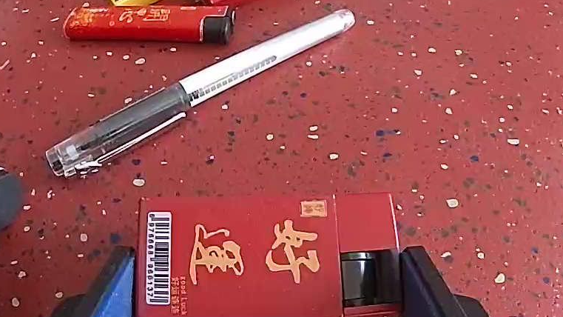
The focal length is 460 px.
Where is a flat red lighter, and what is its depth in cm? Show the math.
Position in the image: (258, 262)
Endpoints: (138, 264), (399, 257)
Span in the image = sqrt((399 - 138)**2 + (264 - 257)**2) = 261 px
Actual span ~ 6.6 cm
Depth = focal length * actual span / span in the image = 460 * 6.6 / 261 = 11.6 cm
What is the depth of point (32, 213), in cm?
13.9
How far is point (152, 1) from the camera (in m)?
0.205
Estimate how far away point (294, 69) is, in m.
0.175
